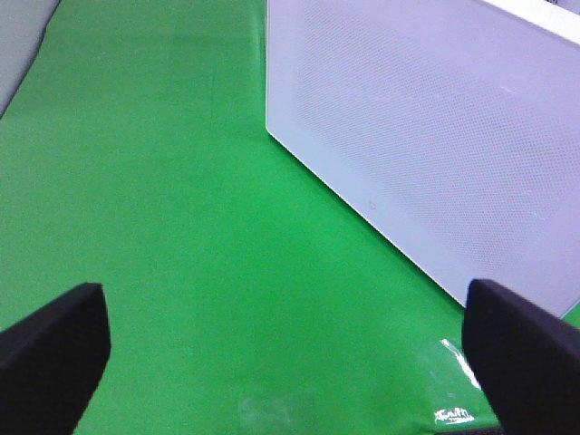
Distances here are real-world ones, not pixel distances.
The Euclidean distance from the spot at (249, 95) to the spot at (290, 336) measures 31.8cm.
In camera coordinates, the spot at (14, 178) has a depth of 46.3cm.
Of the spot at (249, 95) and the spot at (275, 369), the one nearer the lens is the spot at (275, 369).
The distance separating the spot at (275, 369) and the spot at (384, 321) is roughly 9.8cm.
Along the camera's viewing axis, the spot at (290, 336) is 36.1cm out.
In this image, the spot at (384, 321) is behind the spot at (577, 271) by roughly 10.5cm.
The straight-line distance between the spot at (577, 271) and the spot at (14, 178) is 49.6cm.
